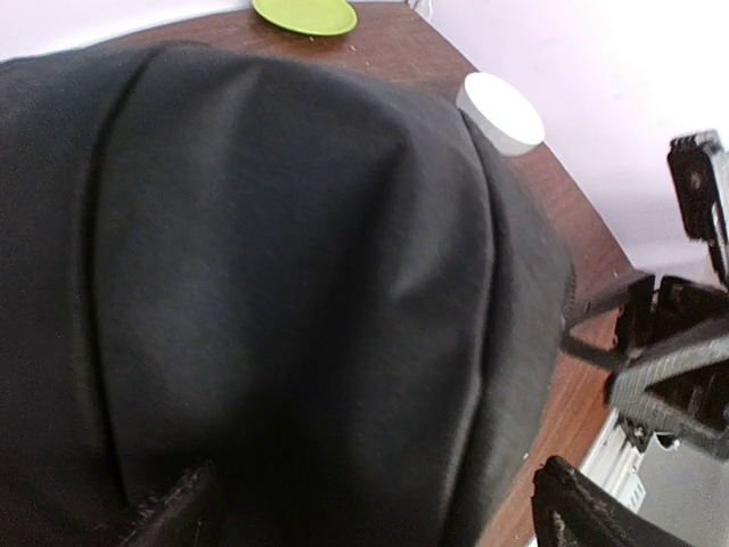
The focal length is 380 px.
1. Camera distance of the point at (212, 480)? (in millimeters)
I'd estimate 87 mm.
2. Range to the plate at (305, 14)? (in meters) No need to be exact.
Roughly 0.44 m.
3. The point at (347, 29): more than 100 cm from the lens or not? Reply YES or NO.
NO
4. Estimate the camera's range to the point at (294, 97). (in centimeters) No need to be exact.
Looks like 8 cm.
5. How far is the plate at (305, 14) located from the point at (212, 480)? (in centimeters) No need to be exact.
It comes to 56 cm.
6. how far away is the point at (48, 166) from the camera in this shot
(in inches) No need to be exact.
I'd say 3 in.
